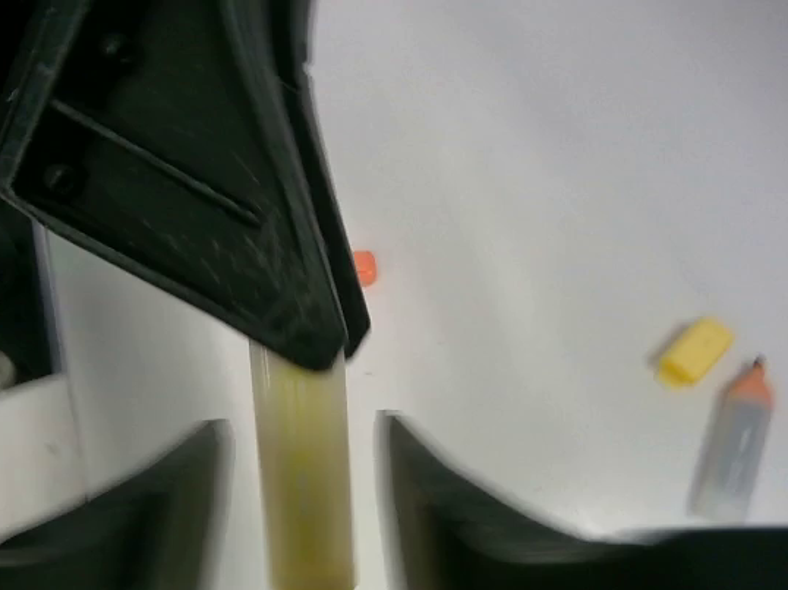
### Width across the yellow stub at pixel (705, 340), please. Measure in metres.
Just about 0.024 metres.

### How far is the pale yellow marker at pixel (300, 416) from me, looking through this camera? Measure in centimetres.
Roughly 13.4 centimetres.

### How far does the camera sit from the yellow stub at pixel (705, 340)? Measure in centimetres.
Estimated at 33.3 centimetres.

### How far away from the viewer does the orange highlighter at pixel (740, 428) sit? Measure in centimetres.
About 32.6 centimetres.

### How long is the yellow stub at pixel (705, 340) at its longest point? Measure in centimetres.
4.7 centimetres end to end.

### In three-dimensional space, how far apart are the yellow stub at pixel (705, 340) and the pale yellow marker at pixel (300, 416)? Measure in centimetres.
About 30.3 centimetres.

